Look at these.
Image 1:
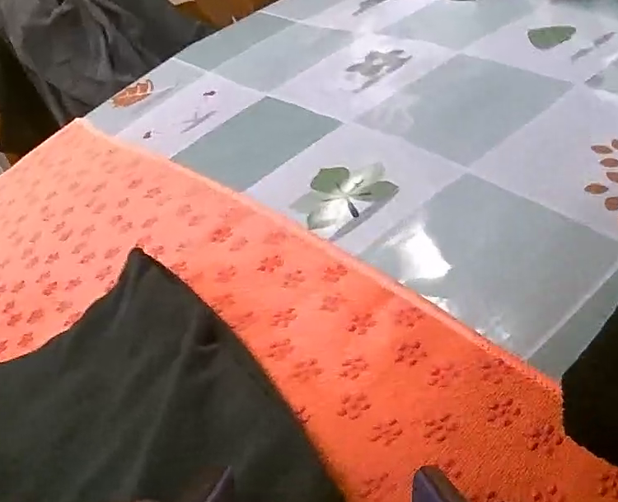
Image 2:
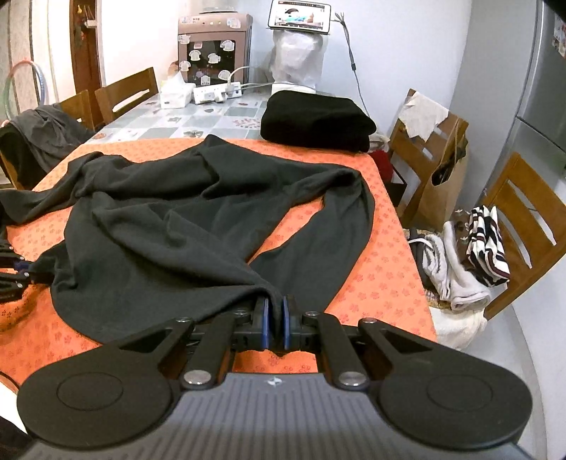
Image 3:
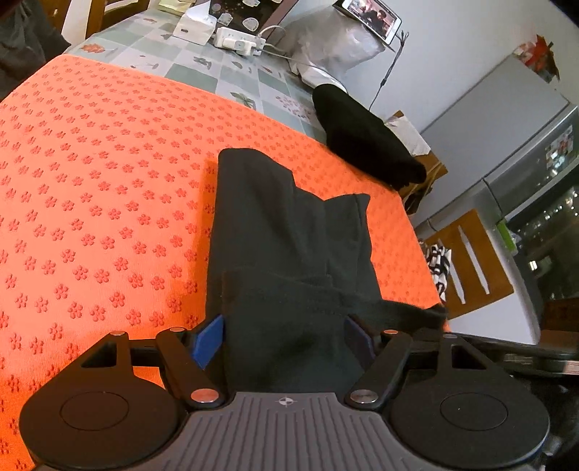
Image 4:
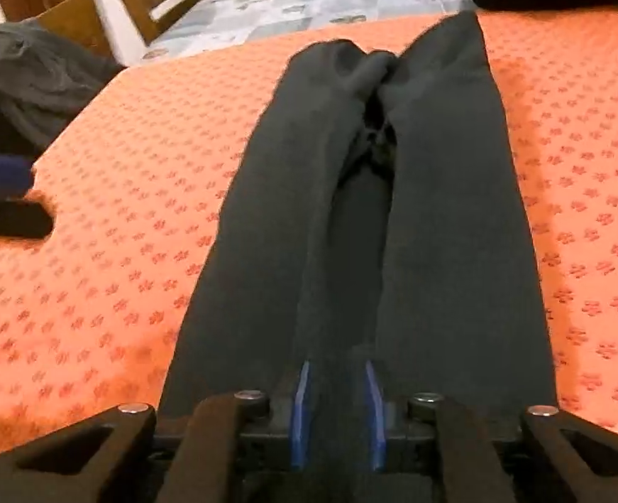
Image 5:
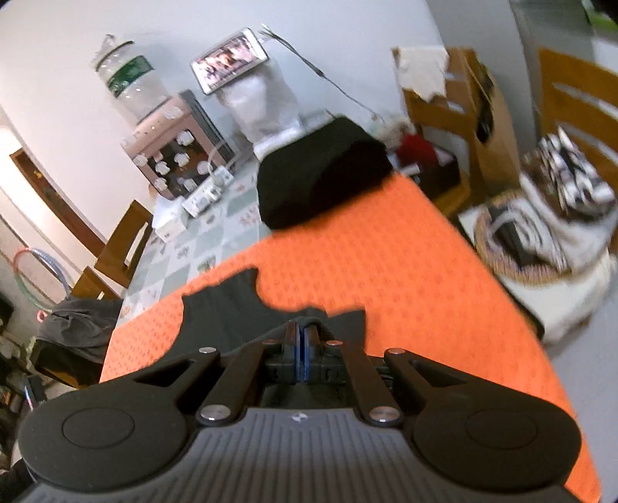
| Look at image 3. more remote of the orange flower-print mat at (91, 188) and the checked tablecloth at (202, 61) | the checked tablecloth |
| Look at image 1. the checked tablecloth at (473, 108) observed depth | 340 mm |
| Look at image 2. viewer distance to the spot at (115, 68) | 979 mm |
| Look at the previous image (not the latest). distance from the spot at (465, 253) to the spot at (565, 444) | 207 mm |
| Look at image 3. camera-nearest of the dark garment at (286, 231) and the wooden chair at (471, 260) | the dark garment |
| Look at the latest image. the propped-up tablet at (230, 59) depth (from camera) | 581 mm |
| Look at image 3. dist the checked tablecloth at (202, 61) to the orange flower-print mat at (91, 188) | 427 mm |
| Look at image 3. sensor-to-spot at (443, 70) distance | 968 mm |
